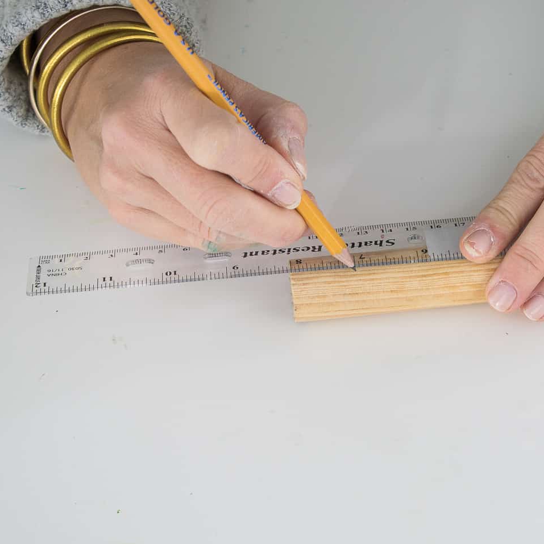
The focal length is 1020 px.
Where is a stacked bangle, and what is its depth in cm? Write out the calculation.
Location: (54, 61)
Endpoints: (33, 108), (121, 6)
Size in the image = √((121 − 33)² + (108 − 6)²) = 135 px
Physical size ≈ 5.2 cm
Depth = focal length × physical size ÷ size in the image = 1020 × 5.2 ÷ 135 = 39.3 cm
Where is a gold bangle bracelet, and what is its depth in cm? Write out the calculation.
Location: (73, 73)
Endpoints: (51, 132), (121, 32)
Size in the image = √((121 − 51)² + (132 − 32)²) = 122 px
Physical size ≈ 4.7 cm
Depth = focal length × physical size ÷ size in the image = 1020 × 4.7 ÷ 122 = 39.3 cm
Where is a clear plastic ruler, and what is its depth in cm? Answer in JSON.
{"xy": [315, 254], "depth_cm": 40.5}
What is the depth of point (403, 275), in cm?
39.5
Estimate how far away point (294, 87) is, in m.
0.485
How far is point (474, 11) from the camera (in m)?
0.516
